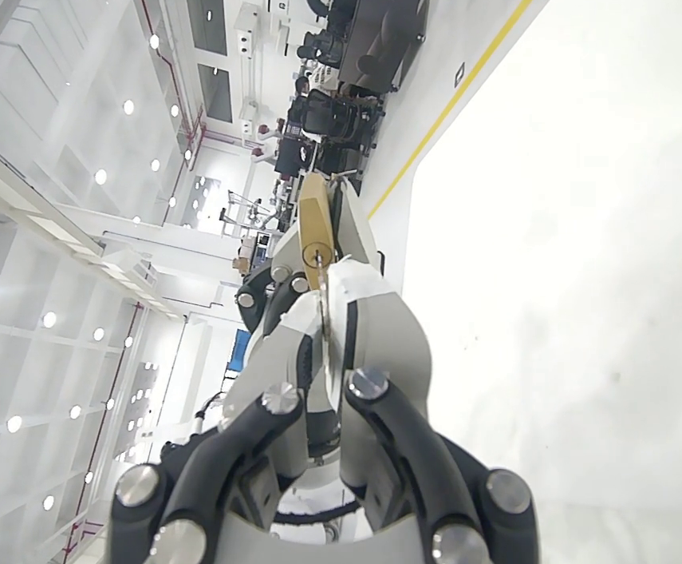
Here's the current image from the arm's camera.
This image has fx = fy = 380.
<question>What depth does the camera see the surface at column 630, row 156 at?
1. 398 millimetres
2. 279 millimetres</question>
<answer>2</answer>
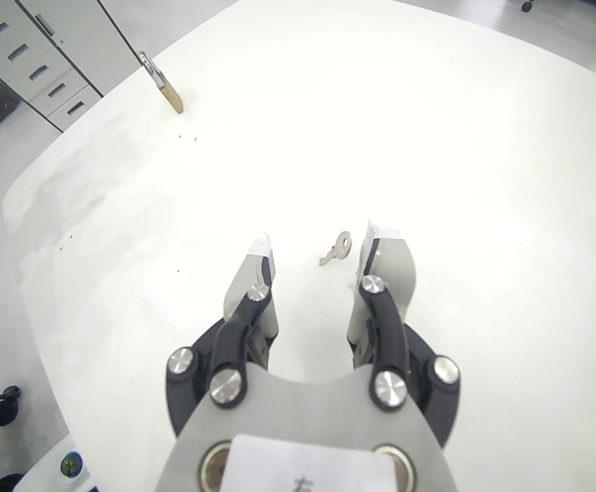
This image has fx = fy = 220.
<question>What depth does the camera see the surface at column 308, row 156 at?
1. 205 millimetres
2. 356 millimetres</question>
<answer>1</answer>
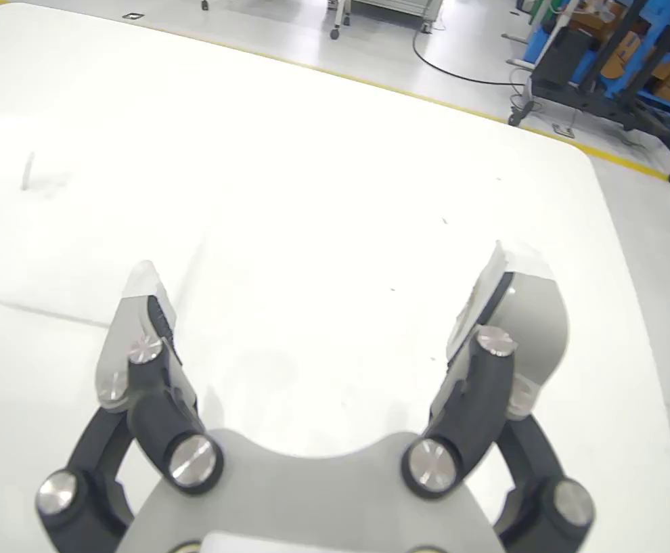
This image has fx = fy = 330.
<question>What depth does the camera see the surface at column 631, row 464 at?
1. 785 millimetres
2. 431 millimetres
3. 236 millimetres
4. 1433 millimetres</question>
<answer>3</answer>
